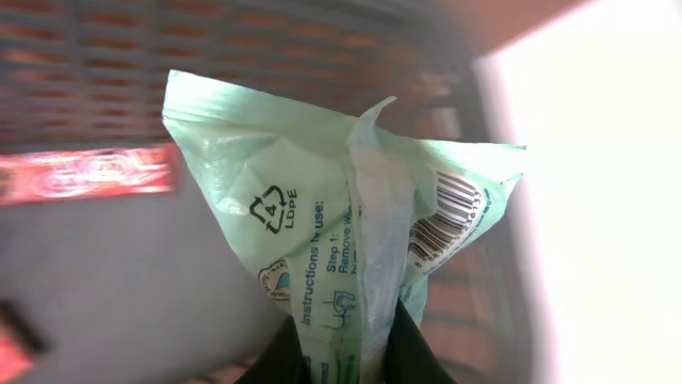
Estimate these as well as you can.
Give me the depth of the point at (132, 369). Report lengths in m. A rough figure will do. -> I'd say 0.30 m.
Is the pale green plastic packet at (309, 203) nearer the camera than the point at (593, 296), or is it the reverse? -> It's the pale green plastic packet at (309, 203).
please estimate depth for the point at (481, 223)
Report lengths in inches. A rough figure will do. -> 4 in.
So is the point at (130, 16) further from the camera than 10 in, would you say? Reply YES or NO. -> NO
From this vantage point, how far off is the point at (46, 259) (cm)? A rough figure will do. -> Roughly 29 cm from the viewpoint.
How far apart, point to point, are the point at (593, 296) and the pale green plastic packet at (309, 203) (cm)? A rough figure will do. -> It comes to 49 cm.
